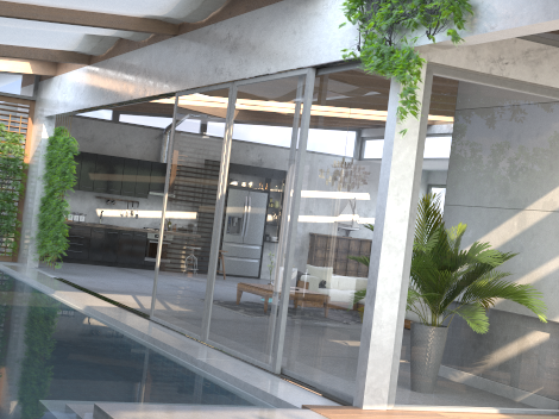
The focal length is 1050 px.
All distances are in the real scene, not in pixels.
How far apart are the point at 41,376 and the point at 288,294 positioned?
2.28 metres

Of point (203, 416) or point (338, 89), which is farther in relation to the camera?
point (338, 89)

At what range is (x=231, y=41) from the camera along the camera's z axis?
11146mm

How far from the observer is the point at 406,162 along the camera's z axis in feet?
25.9

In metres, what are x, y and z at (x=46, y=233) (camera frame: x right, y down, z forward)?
(-4.06, 0.43, 18.57)

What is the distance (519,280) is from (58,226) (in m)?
11.1

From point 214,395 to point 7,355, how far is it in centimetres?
203

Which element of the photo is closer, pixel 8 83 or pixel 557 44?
pixel 557 44

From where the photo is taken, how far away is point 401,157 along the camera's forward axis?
25.9 ft

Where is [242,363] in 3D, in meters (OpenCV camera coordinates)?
(-0.35, 1.43, 9.77)

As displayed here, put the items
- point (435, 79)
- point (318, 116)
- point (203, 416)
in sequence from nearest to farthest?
point (203, 416), point (435, 79), point (318, 116)

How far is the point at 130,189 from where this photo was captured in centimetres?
2239

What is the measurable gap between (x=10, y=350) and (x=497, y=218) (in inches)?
173

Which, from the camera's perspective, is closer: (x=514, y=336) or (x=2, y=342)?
(x=514, y=336)

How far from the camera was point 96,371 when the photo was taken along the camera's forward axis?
8.74 metres

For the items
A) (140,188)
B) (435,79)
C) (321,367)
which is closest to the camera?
(435,79)

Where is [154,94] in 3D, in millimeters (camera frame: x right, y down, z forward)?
(-1582, -1448, 13416)

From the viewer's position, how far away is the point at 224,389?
8552 millimetres

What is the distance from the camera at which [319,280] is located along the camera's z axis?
29.3 feet

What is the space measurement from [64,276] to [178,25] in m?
6.48

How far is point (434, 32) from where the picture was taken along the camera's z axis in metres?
7.29

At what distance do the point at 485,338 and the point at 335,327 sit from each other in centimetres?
121

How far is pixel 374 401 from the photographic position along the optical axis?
7869mm
